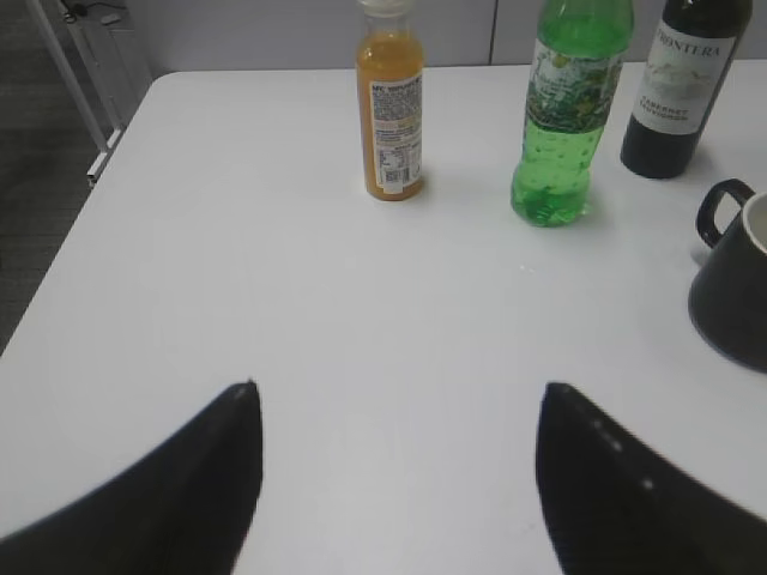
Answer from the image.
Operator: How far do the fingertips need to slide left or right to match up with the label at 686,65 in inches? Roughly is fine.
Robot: right 9
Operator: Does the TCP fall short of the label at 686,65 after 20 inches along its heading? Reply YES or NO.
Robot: NO.
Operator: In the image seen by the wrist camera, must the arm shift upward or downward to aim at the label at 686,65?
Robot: up
